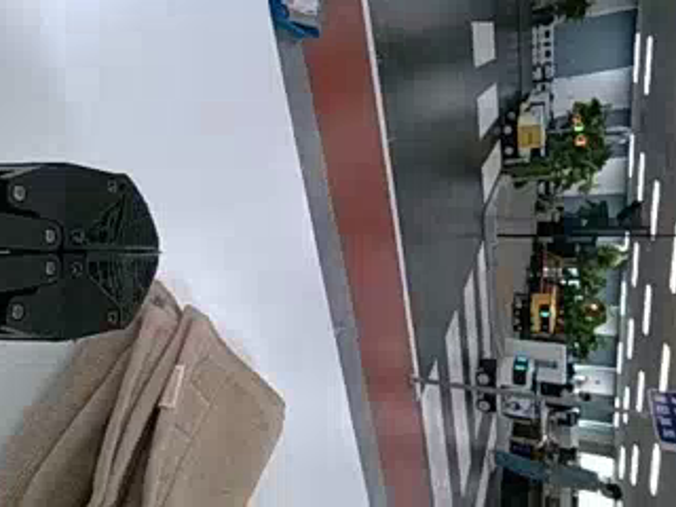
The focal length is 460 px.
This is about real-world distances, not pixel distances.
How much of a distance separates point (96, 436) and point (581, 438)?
506.24 inches

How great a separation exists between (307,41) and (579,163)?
7626 millimetres

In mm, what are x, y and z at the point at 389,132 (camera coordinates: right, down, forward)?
(353, -844, 3199)

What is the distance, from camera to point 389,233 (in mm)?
3168

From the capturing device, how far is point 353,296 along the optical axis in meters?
2.633

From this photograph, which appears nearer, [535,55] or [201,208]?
[201,208]

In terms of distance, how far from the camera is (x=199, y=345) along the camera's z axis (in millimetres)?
331

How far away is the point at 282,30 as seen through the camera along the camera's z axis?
1.951 metres

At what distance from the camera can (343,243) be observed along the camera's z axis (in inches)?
98.88

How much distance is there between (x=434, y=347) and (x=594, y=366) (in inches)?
376.20

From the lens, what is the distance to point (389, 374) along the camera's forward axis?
10.544ft

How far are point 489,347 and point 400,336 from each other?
4214 mm

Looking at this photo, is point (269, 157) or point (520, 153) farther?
point (520, 153)

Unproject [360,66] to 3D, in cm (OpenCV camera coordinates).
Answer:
(12.6, -110.5, 270.3)

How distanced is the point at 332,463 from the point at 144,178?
17.86 inches

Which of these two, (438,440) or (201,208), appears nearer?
(201,208)

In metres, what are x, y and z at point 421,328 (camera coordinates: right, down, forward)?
(0.694, 0.631, 3.905)

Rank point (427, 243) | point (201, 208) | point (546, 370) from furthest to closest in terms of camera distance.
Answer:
point (546, 370)
point (427, 243)
point (201, 208)

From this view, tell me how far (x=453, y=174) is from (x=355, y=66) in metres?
2.595

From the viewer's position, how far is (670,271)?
326.05 inches

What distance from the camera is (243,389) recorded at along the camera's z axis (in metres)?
0.370

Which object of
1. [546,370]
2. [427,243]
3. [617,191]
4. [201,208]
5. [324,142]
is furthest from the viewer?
[617,191]

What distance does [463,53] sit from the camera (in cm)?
547.5
